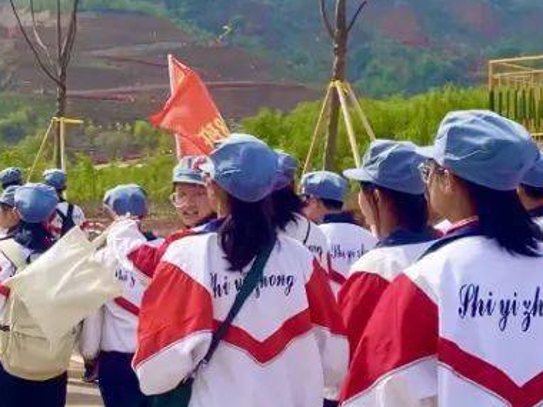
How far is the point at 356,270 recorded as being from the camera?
14.1 ft

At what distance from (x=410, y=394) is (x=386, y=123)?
3294 centimetres

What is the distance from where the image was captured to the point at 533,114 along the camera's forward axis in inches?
925

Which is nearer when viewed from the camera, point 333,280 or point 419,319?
point 419,319

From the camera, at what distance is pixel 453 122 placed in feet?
10.7

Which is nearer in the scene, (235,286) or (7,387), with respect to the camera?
(235,286)

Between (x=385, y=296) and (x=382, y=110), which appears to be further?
(x=382, y=110)

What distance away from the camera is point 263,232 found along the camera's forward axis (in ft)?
14.3

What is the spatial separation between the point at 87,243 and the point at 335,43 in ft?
26.9

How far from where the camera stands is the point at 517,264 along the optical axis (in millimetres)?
3133

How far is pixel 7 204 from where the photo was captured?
307 inches

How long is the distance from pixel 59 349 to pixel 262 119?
37.2m

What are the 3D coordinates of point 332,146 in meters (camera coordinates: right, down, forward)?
(0.63, -0.60, 14.20)

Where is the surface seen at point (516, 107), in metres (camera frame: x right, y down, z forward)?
(4.17, -1.64, 23.57)

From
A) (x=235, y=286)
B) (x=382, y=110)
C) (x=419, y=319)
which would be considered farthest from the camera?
(x=382, y=110)

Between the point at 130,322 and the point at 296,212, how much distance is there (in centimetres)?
153

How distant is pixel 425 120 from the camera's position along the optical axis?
114 ft

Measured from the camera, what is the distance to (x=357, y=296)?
3.86 meters

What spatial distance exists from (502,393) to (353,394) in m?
0.33

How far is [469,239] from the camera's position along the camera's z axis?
316 cm

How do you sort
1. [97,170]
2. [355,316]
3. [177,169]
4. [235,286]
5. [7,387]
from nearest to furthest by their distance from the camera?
[355,316]
[235,286]
[177,169]
[7,387]
[97,170]

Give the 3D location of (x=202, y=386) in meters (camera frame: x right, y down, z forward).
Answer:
(-0.22, 0.58, 4.30)

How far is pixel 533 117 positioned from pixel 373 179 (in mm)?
19082
